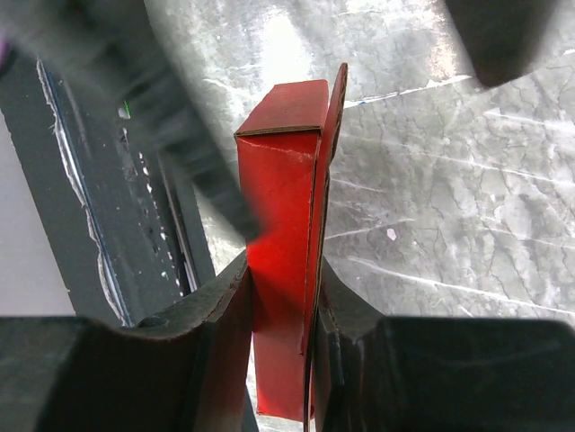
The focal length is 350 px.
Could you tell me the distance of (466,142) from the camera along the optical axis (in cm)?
20.3

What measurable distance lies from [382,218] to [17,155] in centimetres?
29.8

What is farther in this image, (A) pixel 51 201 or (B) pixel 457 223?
(A) pixel 51 201

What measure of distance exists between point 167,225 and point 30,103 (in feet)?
0.475

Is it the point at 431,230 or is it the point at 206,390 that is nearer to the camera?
the point at 206,390

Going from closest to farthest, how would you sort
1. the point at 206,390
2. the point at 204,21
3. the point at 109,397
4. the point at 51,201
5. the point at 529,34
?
the point at 109,397 → the point at 206,390 → the point at 529,34 → the point at 204,21 → the point at 51,201

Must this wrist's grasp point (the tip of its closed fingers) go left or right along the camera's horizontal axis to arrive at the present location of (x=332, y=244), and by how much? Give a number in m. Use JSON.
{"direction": "right", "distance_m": 0.031}

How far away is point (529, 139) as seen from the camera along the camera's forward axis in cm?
19.5

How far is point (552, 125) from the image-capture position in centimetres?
19.0

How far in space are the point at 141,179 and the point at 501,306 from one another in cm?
26.5

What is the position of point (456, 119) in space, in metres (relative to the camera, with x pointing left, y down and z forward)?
(-0.094, -0.054, 0.202)

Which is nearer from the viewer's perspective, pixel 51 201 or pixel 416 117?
pixel 416 117

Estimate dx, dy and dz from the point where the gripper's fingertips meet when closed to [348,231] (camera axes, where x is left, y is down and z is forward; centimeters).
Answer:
(-4.1, -0.7, 8.6)

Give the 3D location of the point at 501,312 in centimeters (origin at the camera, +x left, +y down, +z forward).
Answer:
(-13.1, 6.2, 22.0)

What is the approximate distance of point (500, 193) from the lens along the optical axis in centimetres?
20.5

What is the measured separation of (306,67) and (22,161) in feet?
0.818

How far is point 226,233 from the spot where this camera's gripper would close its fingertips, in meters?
0.120

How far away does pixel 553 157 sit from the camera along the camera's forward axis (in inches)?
7.62

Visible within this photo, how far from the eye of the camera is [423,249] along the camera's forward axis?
224mm

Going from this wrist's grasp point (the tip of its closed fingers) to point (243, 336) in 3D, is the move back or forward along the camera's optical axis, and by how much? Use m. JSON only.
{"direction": "back", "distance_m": 0.047}

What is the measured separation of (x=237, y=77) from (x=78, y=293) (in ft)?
0.767

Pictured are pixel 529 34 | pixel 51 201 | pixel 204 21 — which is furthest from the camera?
pixel 51 201

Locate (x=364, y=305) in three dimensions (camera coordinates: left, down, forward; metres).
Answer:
(-0.017, 0.023, 0.087)

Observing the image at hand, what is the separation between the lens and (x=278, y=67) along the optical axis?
0.222m

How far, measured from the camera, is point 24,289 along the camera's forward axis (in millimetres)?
326

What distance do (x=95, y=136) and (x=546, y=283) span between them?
32.5 cm

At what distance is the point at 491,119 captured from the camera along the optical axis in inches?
7.77
